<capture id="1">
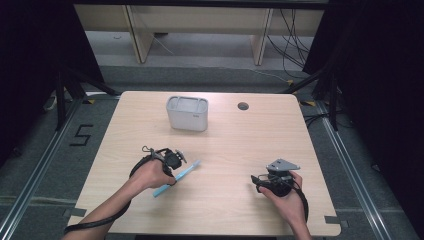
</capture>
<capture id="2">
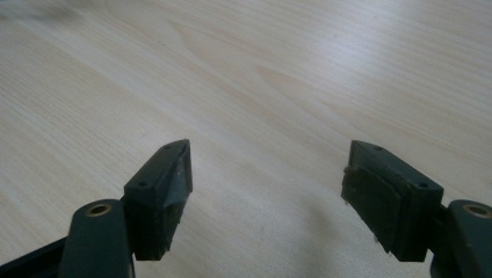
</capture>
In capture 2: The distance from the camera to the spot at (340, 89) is 17 cm.
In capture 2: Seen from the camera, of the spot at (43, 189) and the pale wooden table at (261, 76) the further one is the pale wooden table at (261, 76).
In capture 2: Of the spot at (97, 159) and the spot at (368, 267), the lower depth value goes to the spot at (368, 267).
